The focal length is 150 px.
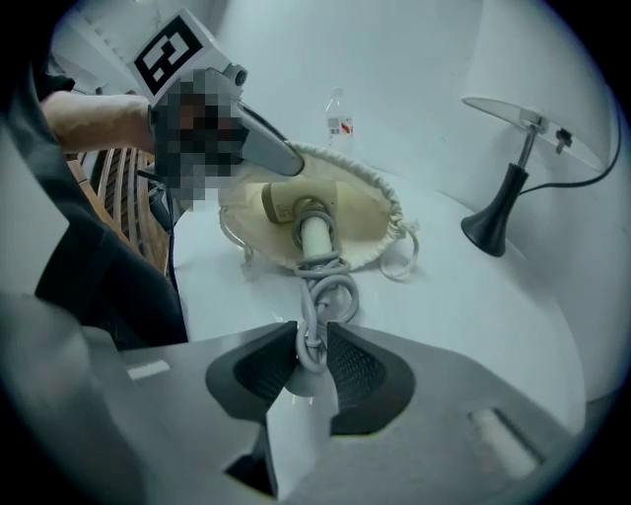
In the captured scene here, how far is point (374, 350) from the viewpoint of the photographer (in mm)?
63

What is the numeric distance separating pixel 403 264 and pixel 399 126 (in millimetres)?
361

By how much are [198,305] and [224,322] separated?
56mm

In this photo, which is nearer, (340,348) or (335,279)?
(340,348)

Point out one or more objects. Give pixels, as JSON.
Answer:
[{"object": "hair dryer", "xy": [301, 212]}]

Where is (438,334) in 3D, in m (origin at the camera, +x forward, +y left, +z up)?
(0.112, -0.125, -0.084)

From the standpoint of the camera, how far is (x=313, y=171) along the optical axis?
0.141 metres

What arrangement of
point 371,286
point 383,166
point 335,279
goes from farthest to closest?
point 383,166
point 371,286
point 335,279

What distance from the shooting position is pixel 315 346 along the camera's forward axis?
102 millimetres

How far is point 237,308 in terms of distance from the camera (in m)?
0.162

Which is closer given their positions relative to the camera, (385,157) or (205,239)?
(205,239)

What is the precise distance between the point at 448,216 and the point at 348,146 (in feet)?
0.994

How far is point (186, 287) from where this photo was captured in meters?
0.191

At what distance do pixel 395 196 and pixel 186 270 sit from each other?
331mm

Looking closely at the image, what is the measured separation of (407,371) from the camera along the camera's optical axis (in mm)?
44

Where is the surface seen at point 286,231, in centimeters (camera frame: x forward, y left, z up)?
(18.5, 3.5, 2.5)

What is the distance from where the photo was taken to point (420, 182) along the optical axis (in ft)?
1.052

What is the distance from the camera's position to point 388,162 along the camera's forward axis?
1.191ft
